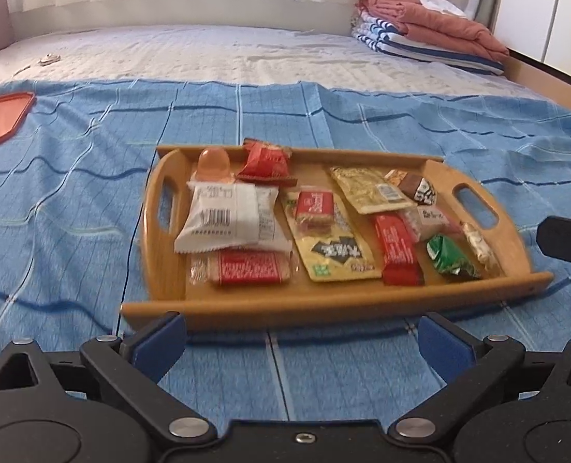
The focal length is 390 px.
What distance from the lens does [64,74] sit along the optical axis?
760 millimetres

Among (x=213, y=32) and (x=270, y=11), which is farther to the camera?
(x=270, y=11)

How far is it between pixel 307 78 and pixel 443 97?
0.338 meters

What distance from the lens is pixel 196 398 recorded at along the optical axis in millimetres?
218

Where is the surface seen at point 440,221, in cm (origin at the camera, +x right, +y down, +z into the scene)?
(15.1, -0.9, 35.6)

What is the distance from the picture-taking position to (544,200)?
1.571ft

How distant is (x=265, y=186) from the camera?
38.1cm

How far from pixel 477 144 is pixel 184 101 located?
0.506 m

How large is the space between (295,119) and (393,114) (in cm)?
17.5

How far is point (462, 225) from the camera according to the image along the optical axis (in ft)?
1.200

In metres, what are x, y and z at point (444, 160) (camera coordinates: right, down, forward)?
(0.230, -0.102, 0.521)

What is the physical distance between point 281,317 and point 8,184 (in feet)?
1.190

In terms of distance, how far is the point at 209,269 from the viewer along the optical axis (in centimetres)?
29.1

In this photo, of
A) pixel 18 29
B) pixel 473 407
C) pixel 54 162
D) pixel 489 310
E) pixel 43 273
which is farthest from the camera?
pixel 18 29

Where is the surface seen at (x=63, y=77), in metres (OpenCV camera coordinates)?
(-0.523, -0.353, 0.743)

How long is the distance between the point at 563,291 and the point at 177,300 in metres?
0.365

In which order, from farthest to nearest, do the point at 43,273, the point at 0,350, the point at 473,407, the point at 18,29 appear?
the point at 18,29
the point at 43,273
the point at 0,350
the point at 473,407

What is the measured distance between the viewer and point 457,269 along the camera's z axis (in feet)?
0.994

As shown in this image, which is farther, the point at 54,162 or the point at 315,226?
the point at 54,162

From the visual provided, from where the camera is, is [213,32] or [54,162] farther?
[213,32]

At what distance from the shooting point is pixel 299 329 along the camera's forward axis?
0.893 feet

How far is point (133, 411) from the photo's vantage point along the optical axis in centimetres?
6.6

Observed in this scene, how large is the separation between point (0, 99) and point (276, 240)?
0.688 meters
